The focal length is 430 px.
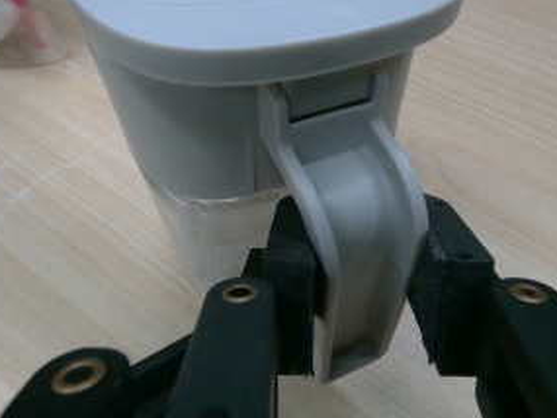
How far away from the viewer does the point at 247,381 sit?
0.176 ft

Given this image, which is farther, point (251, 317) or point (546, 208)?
point (546, 208)

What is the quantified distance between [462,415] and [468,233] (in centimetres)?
8.9

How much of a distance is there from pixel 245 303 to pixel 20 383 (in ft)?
0.386

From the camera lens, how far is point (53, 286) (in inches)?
6.55

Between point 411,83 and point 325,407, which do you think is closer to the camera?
point 325,407

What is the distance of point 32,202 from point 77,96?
0.066 m

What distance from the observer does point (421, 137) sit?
209 millimetres

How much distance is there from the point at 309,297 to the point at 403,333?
0.298ft

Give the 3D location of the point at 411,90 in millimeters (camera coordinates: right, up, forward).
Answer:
(74, 66, 228)

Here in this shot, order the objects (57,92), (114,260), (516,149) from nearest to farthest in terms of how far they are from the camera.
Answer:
(114,260), (516,149), (57,92)

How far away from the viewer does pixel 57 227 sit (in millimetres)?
181

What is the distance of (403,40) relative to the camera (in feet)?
0.219

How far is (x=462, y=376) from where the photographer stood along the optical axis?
0.254 feet

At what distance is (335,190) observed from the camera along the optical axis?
0.084 metres

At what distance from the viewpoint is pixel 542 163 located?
0.651 feet

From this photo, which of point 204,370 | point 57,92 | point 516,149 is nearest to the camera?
point 204,370

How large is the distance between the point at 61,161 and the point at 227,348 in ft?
0.566

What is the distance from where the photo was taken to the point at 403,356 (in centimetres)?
14.8

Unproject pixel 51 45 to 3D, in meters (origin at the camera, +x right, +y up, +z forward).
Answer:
(-0.121, 0.088, 0.240)

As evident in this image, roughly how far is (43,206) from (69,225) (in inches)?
0.65

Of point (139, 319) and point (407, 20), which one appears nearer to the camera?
point (407, 20)

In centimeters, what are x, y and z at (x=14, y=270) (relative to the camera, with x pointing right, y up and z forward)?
(-9.8, -2.3, 17.0)
